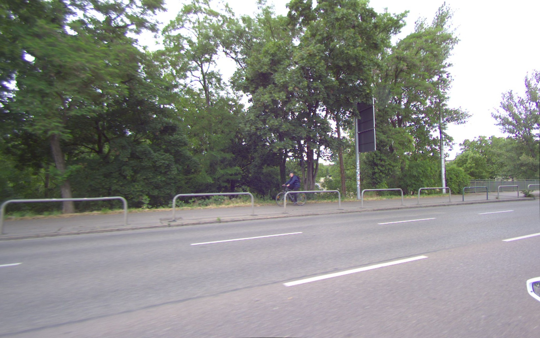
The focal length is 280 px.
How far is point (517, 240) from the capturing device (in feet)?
20.5

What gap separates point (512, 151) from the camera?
43.7 metres

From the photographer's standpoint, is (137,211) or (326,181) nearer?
(137,211)

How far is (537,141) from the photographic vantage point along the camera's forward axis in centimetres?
4336

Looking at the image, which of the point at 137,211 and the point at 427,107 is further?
the point at 427,107

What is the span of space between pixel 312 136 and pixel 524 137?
48.9 m

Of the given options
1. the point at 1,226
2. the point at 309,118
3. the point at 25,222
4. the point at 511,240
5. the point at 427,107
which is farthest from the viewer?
the point at 427,107

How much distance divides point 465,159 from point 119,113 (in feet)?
208

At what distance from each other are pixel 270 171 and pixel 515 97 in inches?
1701

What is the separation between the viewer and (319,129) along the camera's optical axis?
14.5 metres

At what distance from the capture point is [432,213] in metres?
11.0

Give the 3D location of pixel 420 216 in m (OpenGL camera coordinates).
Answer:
(5.28, -1.56, -9.84)

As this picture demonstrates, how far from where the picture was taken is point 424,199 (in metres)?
16.6

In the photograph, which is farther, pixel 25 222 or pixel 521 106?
pixel 521 106

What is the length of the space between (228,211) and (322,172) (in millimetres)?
16453

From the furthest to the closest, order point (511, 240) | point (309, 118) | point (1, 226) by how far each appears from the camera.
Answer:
1. point (309, 118)
2. point (1, 226)
3. point (511, 240)

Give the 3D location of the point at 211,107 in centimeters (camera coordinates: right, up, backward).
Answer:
(-444, 448, -2028)

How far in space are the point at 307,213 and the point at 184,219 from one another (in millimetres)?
4808

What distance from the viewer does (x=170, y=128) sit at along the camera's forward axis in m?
18.3

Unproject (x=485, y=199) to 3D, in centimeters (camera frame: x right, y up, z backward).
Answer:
(1368, -176, -1772)

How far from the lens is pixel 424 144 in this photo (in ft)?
80.3

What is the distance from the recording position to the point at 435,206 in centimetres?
1345

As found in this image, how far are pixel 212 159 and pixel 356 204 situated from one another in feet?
37.5
